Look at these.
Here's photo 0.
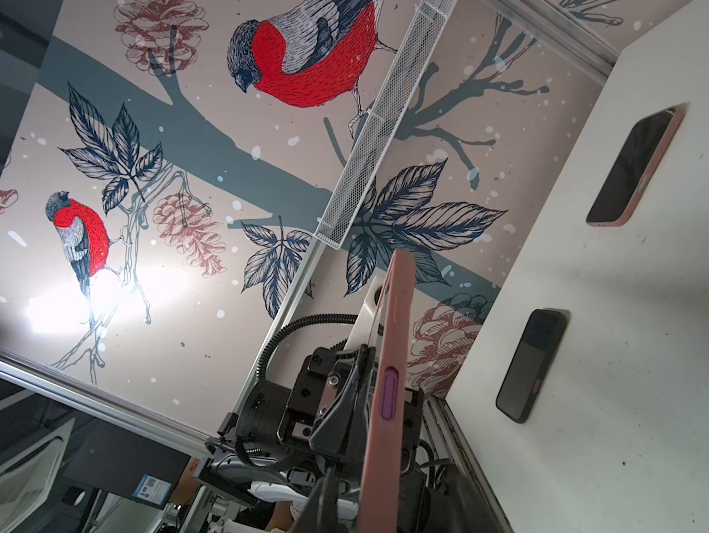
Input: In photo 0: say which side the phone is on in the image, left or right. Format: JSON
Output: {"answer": "right"}
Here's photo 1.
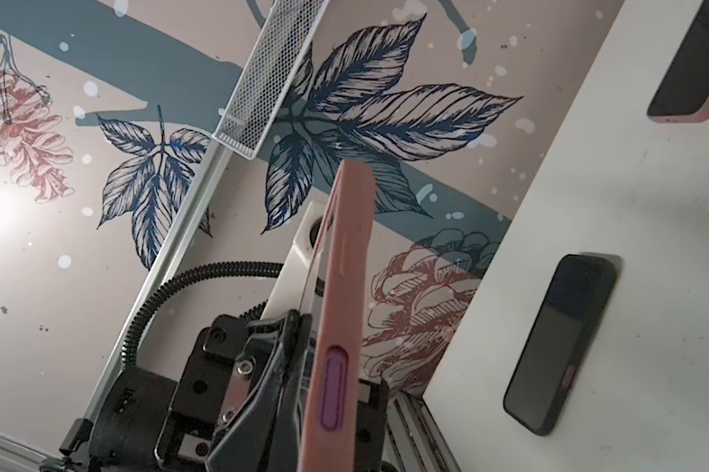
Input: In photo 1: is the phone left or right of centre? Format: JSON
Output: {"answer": "right"}
